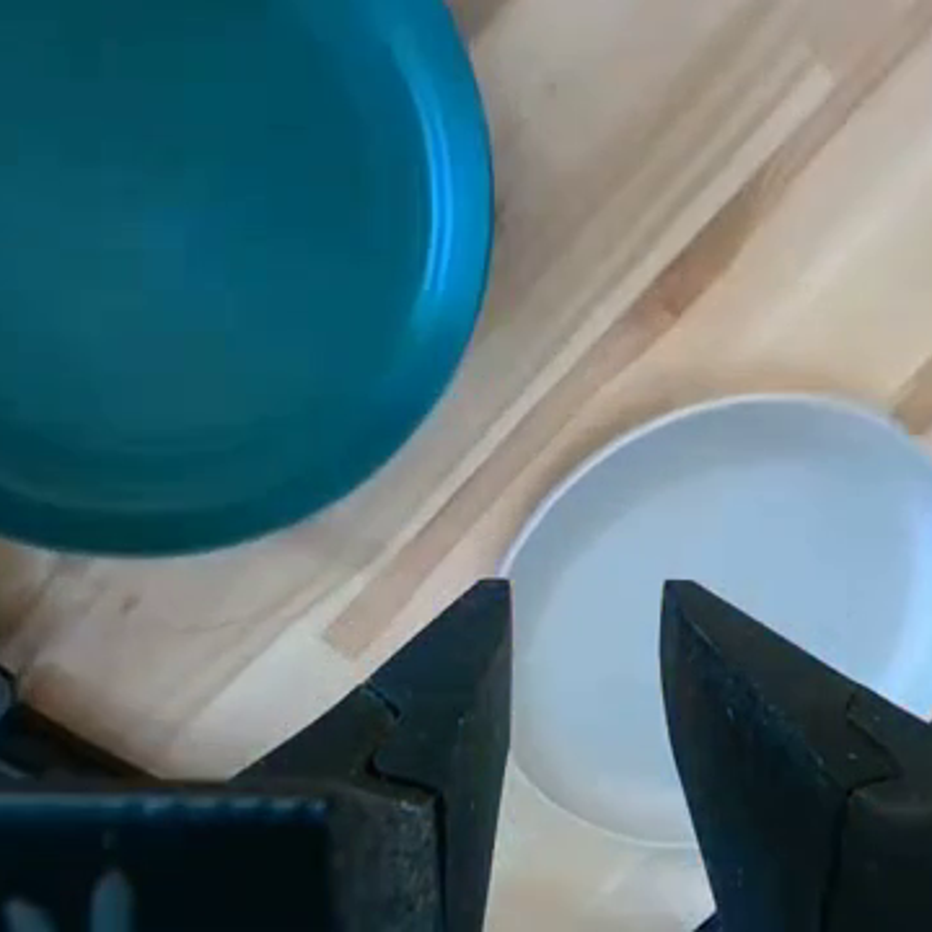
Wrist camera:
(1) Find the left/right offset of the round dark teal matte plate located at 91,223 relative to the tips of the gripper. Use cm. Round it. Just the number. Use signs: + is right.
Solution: -13
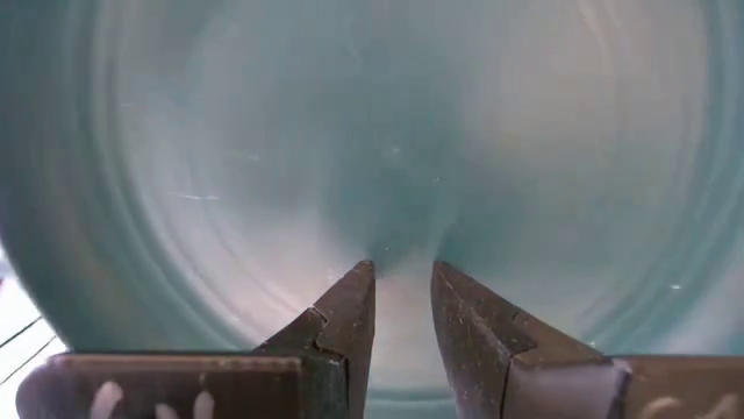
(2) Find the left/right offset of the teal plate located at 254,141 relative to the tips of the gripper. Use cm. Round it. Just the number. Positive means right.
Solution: -4
